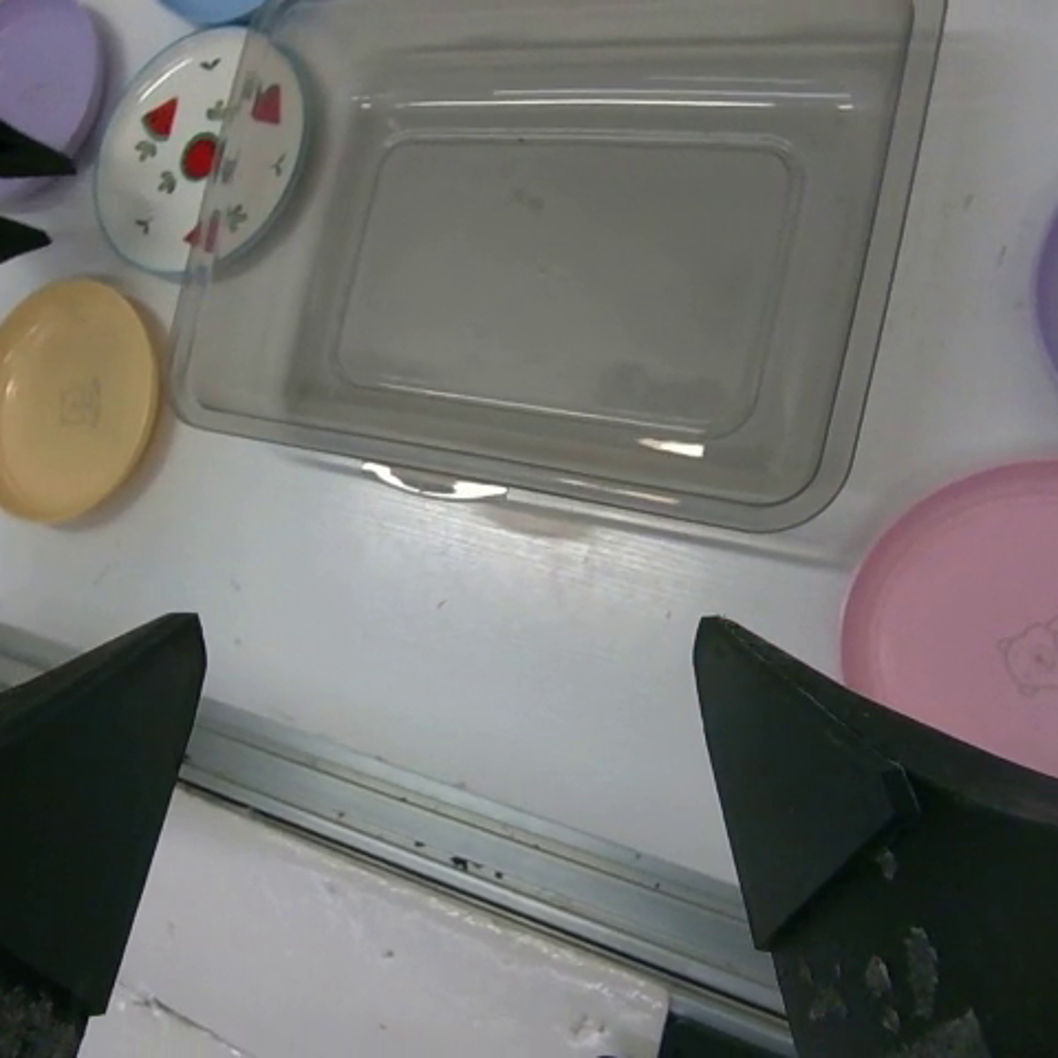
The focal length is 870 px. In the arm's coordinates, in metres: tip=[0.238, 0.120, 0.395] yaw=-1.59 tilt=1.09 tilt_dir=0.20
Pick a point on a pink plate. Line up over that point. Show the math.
Pink plate: pixel (1003, 611)
Spot straight below the gripper: (727, 662)
Offset right in the image ≈ 0.141 m
Offset up in the image ≈ 0.025 m
Image right, in the arm's axes = (cos(yaw), sin(yaw)) = (cos(-1.59), sin(-1.59)) = (-0.019, -1.000)
Image up, in the arm's axes = (-sin(yaw), cos(yaw)) = (1.000, -0.019)
Move = offset right · image right + offset up · image up = 0.141 · (-0.019, -1.000) + 0.025 · (1.000, -0.019) = (0.022, -0.141) m
Target = tip + move = (0.238, 0.120) + (0.022, -0.141) = (0.260, -0.021) m
Distance to move = √(0.022² + (-0.141)²) = 0.143 m
Lined up before moving (within 0.02 m)? 0.143 ≥ 0.02, so no
